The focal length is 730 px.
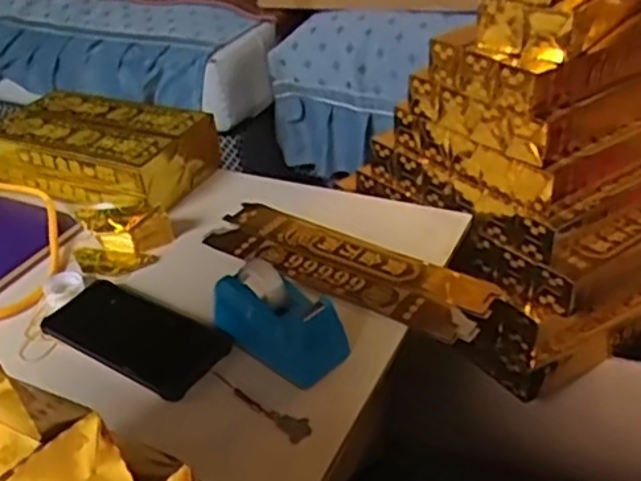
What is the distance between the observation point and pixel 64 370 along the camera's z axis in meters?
0.589

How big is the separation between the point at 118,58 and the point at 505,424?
43.37 inches

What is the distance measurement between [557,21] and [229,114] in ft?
2.967

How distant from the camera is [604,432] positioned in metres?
0.806

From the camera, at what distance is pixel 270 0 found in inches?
64.02

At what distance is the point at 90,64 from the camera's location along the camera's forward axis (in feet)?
5.167

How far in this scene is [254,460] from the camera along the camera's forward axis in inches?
19.92

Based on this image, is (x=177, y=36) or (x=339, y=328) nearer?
(x=339, y=328)

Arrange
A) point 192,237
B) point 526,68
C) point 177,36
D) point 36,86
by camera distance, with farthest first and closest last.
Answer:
1. point 36,86
2. point 177,36
3. point 192,237
4. point 526,68

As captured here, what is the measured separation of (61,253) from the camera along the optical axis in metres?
0.743

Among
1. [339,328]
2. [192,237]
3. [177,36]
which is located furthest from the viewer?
[177,36]

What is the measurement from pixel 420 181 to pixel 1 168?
0.496 meters

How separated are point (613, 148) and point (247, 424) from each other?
454 mm

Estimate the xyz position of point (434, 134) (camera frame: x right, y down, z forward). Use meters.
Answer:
(0.120, -0.112, 0.782)

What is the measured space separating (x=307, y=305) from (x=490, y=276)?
260 mm

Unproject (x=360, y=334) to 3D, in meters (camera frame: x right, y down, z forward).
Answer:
(0.033, 0.078, 0.609)

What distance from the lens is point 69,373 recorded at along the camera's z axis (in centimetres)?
58.4

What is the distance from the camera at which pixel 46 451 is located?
0.859ft

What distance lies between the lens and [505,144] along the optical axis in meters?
0.709

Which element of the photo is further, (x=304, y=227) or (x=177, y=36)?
(x=177, y=36)

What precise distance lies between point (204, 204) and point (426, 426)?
367mm

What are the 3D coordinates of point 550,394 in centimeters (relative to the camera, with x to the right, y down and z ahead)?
(24.9, 16.7, 81.2)

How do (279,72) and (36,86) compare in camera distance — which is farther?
(36,86)
